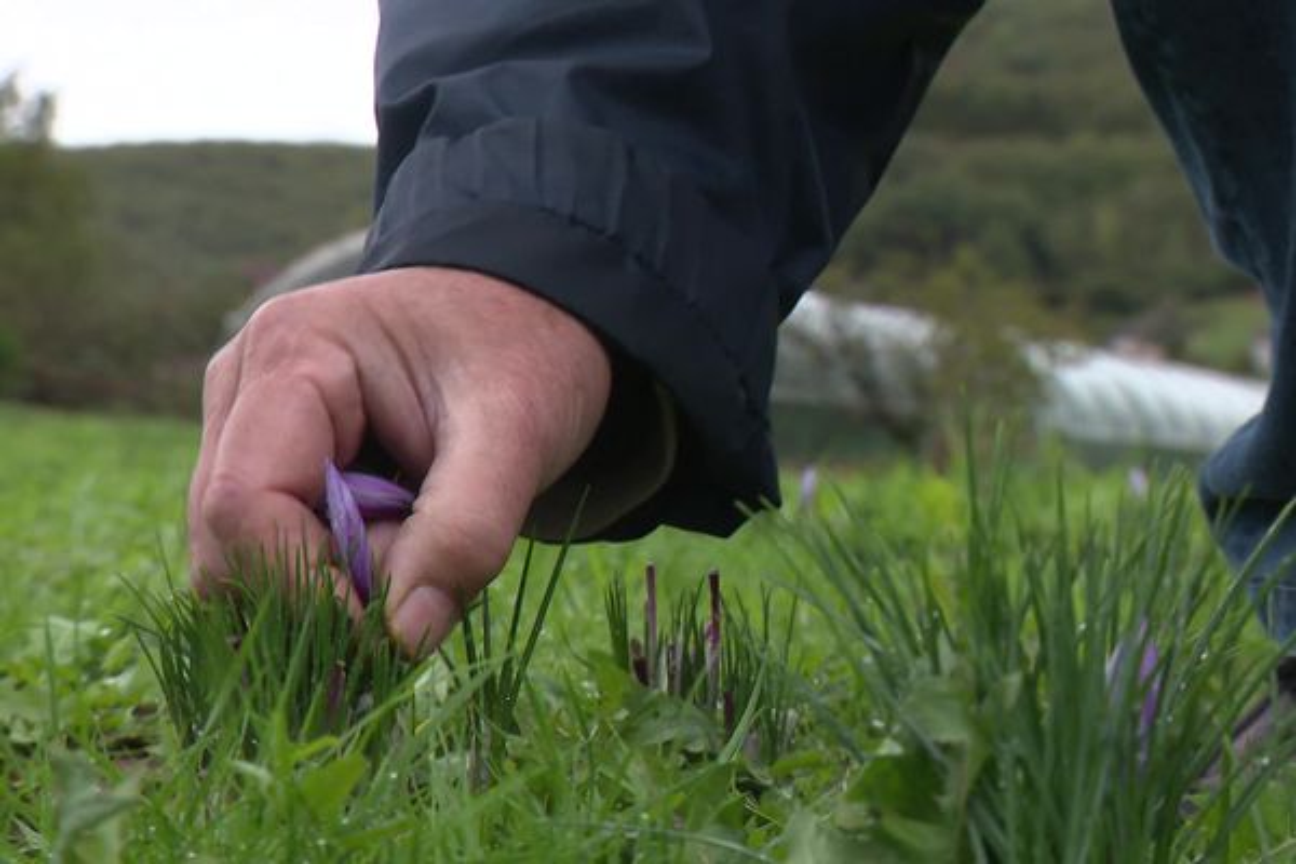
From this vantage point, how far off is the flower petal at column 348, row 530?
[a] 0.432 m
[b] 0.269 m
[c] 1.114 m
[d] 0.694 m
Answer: [d] 0.694 m
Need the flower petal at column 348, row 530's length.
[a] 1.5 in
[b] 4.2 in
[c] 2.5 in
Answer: [a] 1.5 in
